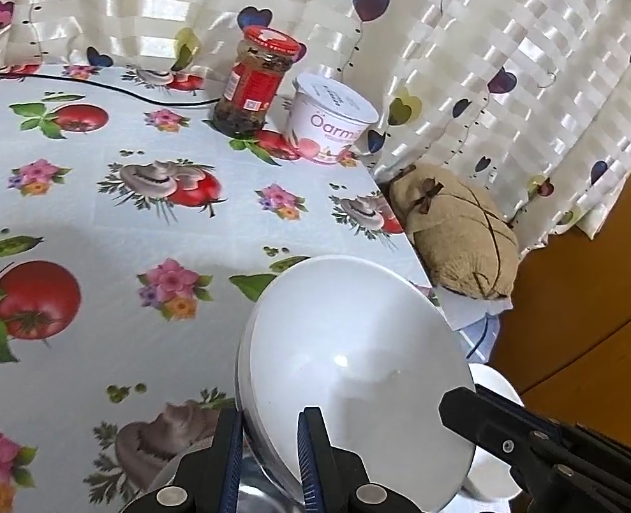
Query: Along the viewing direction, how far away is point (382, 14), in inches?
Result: Roughly 19.3 inches from the viewpoint.
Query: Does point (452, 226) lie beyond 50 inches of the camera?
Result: no
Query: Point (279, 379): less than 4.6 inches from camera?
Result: no
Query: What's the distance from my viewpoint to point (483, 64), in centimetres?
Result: Approximately 55.6 centimetres.
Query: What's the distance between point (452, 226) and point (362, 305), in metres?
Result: Around 0.531 metres, point to point.
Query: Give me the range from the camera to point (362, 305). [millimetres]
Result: Around 175 millimetres.
